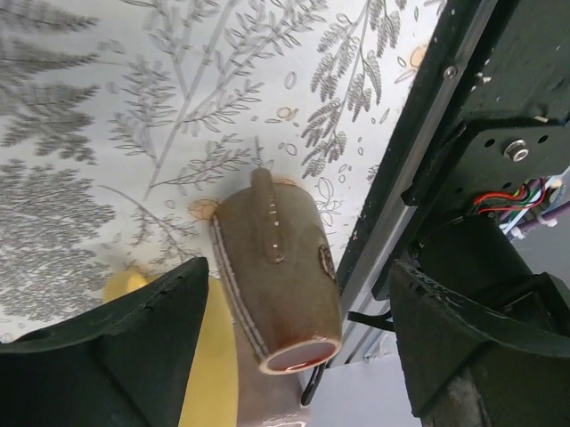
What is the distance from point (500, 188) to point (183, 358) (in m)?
0.246

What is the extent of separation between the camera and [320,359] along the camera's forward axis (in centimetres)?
18.9

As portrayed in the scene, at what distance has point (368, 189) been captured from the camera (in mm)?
236

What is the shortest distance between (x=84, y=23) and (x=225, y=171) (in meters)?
0.087

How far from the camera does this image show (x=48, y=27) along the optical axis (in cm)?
13.0

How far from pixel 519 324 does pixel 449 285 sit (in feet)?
0.570

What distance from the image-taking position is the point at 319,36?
0.502 ft

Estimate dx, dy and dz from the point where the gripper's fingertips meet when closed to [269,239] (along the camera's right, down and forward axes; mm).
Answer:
(-12, -8, 35)

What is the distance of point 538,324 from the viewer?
0.621 feet

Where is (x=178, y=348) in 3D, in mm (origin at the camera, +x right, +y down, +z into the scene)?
(-32, 40, 115)

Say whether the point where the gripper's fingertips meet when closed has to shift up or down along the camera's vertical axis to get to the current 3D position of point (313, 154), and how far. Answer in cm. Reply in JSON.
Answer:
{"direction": "up", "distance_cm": 5.2}

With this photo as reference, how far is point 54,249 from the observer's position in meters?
0.212

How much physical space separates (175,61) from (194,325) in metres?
0.098

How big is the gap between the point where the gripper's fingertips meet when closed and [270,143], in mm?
69

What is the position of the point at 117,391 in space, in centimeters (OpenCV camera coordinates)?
(-3.4, 3.6, 7.8)

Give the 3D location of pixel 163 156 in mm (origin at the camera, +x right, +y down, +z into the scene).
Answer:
(-56, -27, 181)

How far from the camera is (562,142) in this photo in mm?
240

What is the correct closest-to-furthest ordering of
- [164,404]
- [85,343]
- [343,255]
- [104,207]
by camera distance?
[85,343] < [164,404] < [104,207] < [343,255]

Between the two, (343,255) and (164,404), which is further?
(343,255)

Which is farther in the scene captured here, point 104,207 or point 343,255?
point 343,255

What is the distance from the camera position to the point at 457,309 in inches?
3.57

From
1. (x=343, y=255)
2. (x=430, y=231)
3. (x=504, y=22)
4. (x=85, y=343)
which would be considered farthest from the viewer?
(x=343, y=255)

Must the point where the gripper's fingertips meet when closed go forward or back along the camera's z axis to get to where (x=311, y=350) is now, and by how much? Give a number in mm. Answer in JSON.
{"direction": "forward", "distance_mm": 28}

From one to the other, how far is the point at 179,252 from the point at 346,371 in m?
0.372

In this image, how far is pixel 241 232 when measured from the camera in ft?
0.646

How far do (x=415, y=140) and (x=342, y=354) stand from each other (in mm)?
347

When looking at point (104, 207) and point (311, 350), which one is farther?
point (104, 207)
